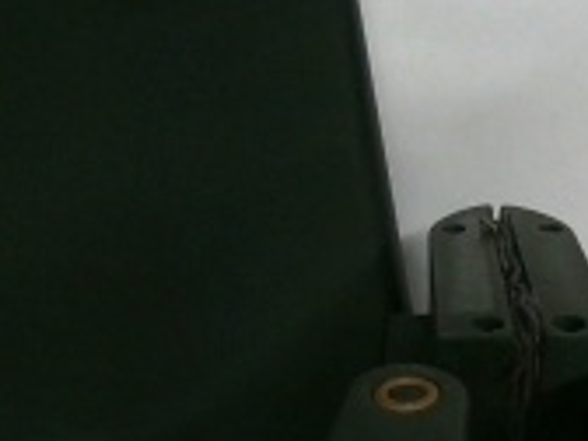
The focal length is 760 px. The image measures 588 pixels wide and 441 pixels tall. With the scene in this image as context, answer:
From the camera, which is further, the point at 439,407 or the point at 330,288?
the point at 330,288

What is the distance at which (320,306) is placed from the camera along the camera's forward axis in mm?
96

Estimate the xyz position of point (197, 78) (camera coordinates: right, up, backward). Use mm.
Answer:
(-13, 20, -112)

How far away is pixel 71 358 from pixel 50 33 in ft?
0.161

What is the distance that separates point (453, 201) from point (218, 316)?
0.042 m

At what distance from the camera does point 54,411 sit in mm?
93

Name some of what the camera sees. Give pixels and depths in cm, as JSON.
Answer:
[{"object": "matte black phone case", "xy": [64, 267], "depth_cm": 10.1}]

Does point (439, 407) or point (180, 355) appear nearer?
point (439, 407)

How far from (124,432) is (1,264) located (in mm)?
27

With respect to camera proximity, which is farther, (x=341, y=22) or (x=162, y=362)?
(x=341, y=22)

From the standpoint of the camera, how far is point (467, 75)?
0.419 ft

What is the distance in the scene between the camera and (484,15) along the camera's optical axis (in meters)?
0.133

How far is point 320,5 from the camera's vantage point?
121mm

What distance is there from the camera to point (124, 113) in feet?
0.362

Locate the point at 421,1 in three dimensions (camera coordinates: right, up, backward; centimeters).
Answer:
(2.3, 3.9, -13.5)

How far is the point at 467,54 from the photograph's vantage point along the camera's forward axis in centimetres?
13.0

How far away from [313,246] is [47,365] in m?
0.035

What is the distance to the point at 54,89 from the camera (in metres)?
0.113
